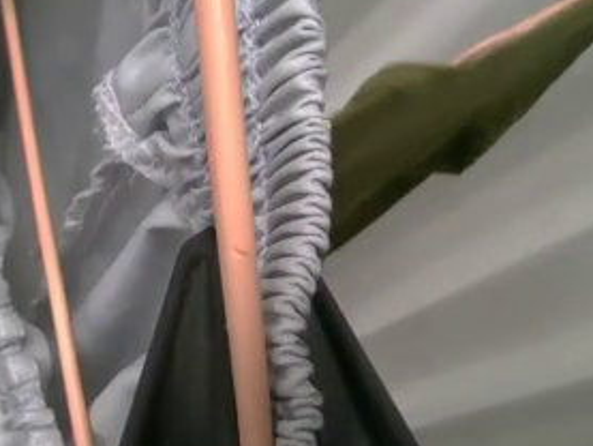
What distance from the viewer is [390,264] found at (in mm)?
1407

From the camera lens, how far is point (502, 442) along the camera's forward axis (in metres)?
1.194

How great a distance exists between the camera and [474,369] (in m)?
1.226

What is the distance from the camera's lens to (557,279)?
111.8 cm

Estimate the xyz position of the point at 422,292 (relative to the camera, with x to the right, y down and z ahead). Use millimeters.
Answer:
(225, 130, 1324)

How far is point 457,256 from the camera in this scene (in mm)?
1275

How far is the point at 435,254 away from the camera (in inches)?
51.93

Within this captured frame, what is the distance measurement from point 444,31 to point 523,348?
54.5 cm

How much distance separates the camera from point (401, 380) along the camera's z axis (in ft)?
4.431

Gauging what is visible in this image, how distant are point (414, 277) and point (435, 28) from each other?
445 millimetres

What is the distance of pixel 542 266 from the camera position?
3.718 ft

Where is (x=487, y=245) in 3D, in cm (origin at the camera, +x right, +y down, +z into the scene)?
(31.1, 3.9, 122.6)

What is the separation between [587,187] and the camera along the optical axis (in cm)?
109.8

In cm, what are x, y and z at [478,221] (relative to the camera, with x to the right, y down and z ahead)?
(30.4, 0.0, 125.4)
